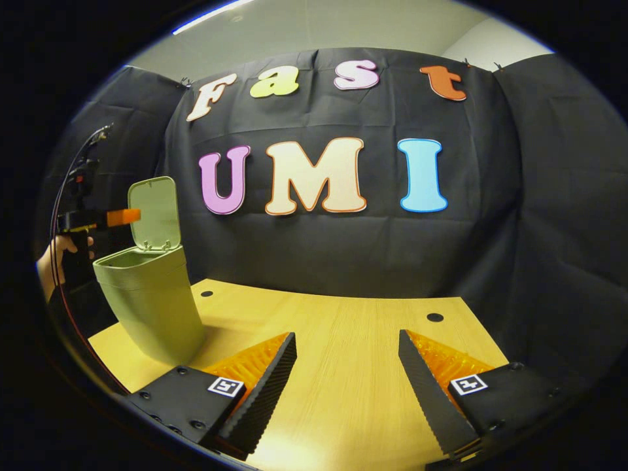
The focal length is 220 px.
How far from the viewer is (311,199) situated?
0.715m

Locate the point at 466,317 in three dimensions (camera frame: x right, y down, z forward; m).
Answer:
(0.466, 0.296, 0.475)

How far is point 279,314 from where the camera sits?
24.59 inches

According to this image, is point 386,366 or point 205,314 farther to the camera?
point 205,314

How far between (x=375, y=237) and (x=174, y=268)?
0.605 m

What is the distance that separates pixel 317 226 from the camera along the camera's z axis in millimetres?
723

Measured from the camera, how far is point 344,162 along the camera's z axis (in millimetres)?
671

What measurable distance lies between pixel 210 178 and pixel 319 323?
781 millimetres

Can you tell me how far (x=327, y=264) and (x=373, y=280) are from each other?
0.588 ft

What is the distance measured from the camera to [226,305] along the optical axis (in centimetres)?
67.7

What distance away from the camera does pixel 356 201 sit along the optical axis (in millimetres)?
676

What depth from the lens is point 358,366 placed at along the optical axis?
1.211 feet

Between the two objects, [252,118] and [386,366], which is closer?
[386,366]

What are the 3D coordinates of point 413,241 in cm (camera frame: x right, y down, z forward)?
(33.4, 2.3, 64.0)

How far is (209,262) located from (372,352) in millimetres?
796

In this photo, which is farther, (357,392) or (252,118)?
(252,118)

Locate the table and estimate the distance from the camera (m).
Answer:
(335, 366), 0.377 m

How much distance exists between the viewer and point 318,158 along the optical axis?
27.40 inches

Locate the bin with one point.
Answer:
(152,307)
